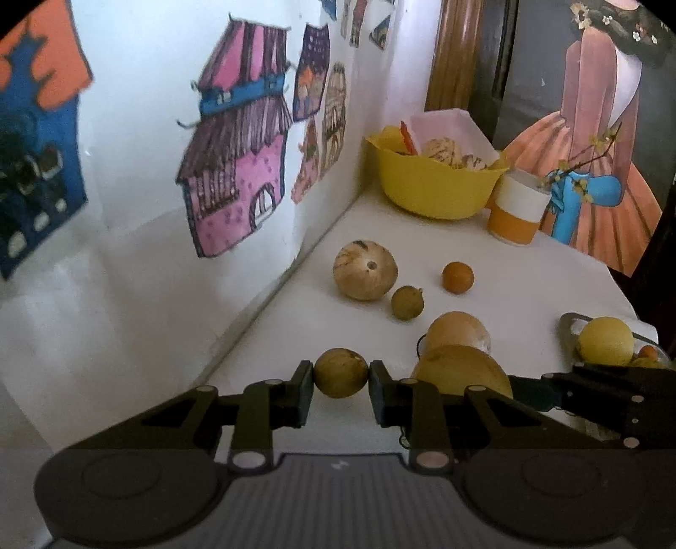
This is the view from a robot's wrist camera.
Q: Depth check: which is nearer the camera, the white container at pixel column 448, row 123 or the striped melon at pixel column 366, row 269?
A: The striped melon.
Q: need width of the striped melon at pixel column 366, row 269
No need to be exact.
A: 53 mm.
Q: Would you mind estimating how wide the small green fruit at pixel column 406, row 303 is? No need to be exact.
A: 28 mm.
Q: Which one is less deep in the scene, the yellow bowl at pixel column 436, row 189 or the small olive-yellow round fruit at pixel column 339, row 367?
A: The small olive-yellow round fruit.
Q: If I'm looking through this camera, how far away is the metal tray at pixel column 568, row 325? No need to be exact.
A: 256 mm.
